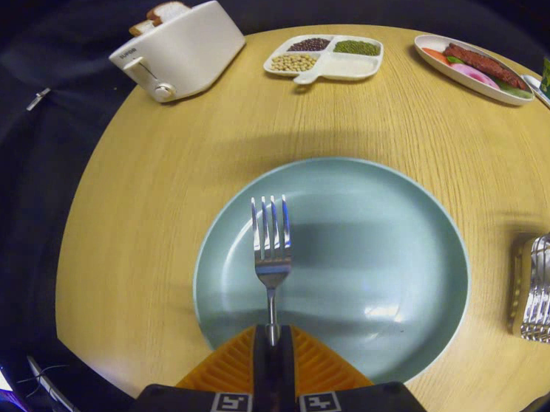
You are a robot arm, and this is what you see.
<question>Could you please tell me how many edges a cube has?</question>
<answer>Twelve edges</answer>
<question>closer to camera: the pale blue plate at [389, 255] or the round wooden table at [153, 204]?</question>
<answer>the pale blue plate</answer>
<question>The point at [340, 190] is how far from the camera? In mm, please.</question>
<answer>195 mm</answer>
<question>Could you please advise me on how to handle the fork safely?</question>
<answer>Please hold the fork by its handle and keep the pointed tines away from people.</answer>
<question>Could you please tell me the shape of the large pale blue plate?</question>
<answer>The large pale blue plate is round.</answer>
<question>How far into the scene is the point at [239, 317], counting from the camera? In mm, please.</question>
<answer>173 mm</answer>
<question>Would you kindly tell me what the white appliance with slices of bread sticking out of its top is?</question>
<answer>A toaster</answer>
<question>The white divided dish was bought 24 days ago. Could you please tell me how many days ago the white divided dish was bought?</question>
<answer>The white divided dish was bought 24 days ago.</answer>
